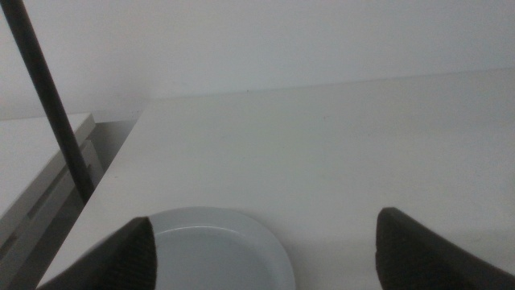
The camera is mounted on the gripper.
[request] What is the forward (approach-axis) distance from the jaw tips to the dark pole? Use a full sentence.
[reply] Projected onto the approach axis, the distance from the fingertips to the dark pole comes to 25.9 cm.
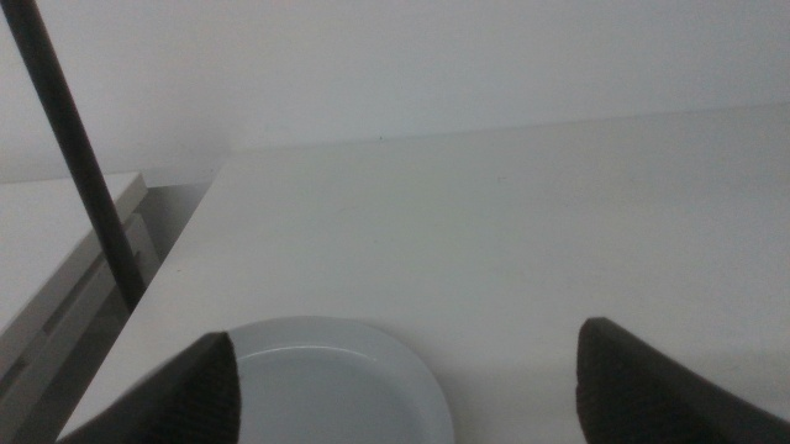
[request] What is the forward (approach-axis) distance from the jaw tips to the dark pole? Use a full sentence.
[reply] Projected onto the approach axis, the distance from the fingertips to the dark pole comes to 27.9 cm.
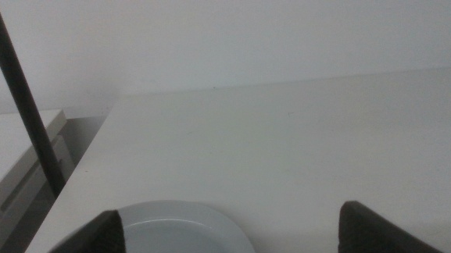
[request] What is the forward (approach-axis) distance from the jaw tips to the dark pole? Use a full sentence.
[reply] Projected onto the approach axis, the distance from the fingertips to the dark pole comes to 28.7 cm.
